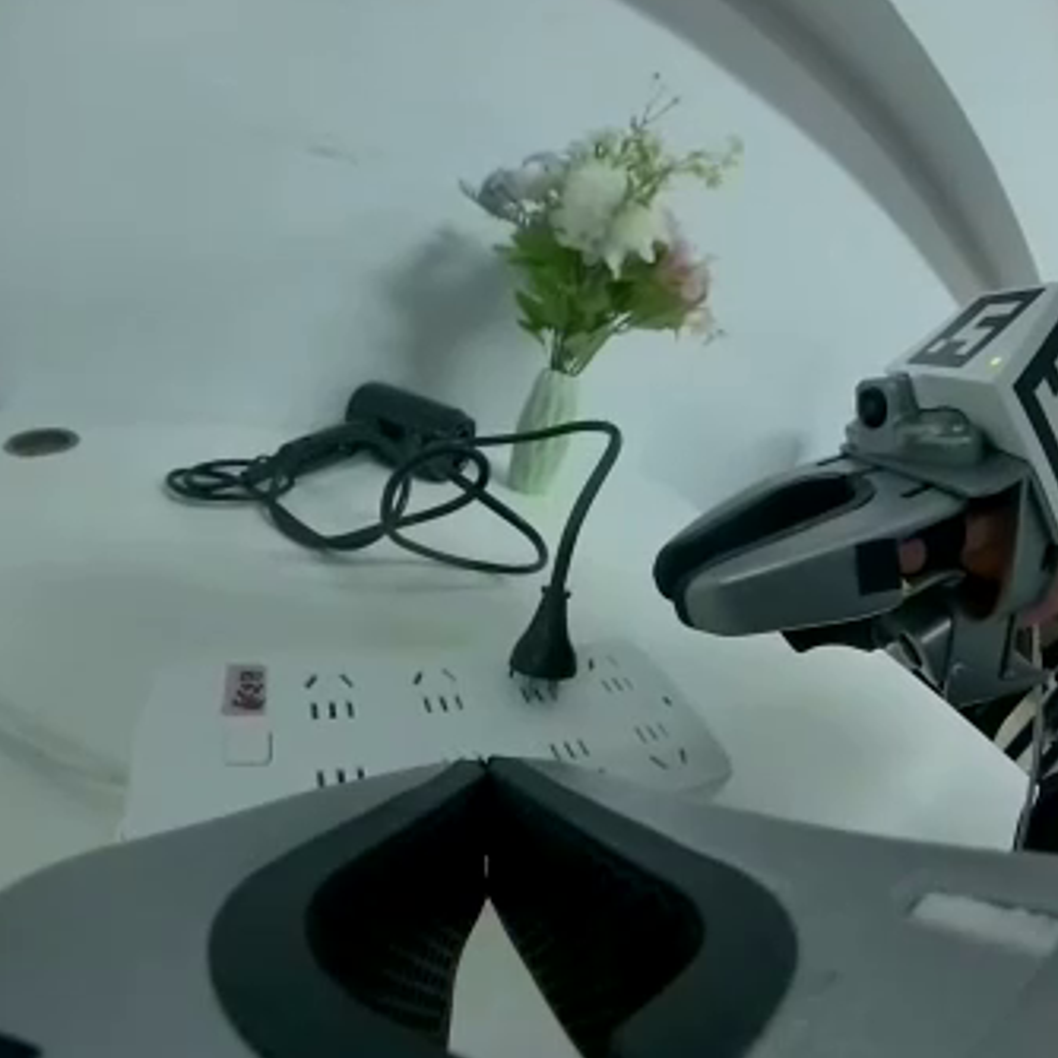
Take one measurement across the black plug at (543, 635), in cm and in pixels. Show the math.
Real span ≈ 3.7 cm
Edges: (543, 590), (543, 679)
Apparent span = 679 − 590 = 89 px
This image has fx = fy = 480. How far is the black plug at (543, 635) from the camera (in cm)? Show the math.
Distance from the camera = focal length × real span ÷ apparent span = 480 × 3.7 ÷ 89 = 20.0 cm
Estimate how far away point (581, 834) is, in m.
0.068
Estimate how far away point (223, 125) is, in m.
0.351
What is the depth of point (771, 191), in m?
0.593
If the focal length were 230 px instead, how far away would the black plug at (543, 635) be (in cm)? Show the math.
Distance from the camera = focal length × real span ÷ apparent span = 230 × 3.7 ÷ 89 = 9.6 cm
